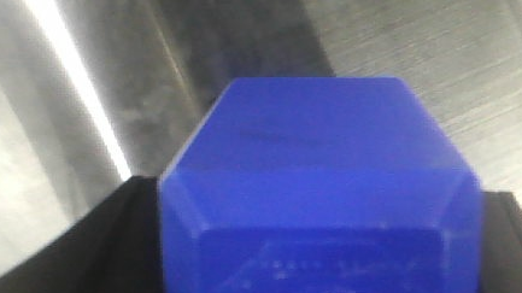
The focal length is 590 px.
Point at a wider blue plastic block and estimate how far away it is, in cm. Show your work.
Pixel: (321, 203)
Edges: (163, 246), (477, 246)
Size in pixels = 477 - 163 = 314 px
Actual size ≈ 4.2 cm
Distance from the camera = focal length · actual size / size in pixels = 590 · 4.2 / 314 = 7.9 cm
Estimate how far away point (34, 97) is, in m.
0.203
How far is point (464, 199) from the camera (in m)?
0.078
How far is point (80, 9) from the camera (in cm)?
20.4
